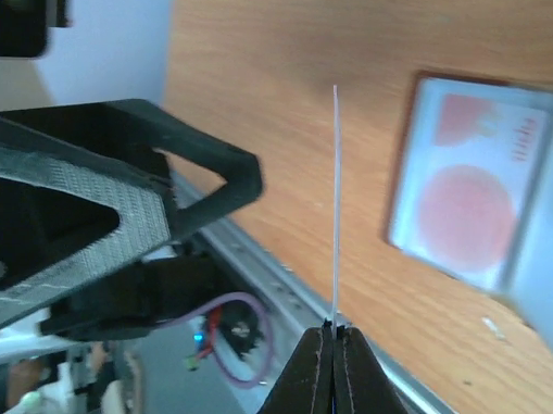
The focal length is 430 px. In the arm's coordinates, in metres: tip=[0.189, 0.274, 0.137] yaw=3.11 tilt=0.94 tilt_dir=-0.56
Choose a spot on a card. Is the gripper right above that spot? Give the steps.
Card: at (337, 202)
Spot straight below the gripper: (546, 280)
Error right in the image ≈ -0.153 m
Error up in the image ≈ 0.025 m
Image right, in the arm's axes = (cos(yaw), sin(yaw)) = (cos(3.11), sin(3.11)) = (-1.000, 0.032)
Image up, in the arm's axes = (-sin(yaw), cos(yaw)) = (-0.032, -1.000)
Move = error right · image right + error up · image up = -0.153 · (-1.000, 0.032) + 0.025 · (-0.032, -1.000) = (0.152, -0.030) m
Goal = tip + move = (0.189, 0.274) + (0.152, -0.030) = (0.341, 0.244) m
Distance to move = √(0.152² + (-0.030)²) = 0.155 m
Lined up (within 0.02 m)? 0.155 ≥ 0.02, so no
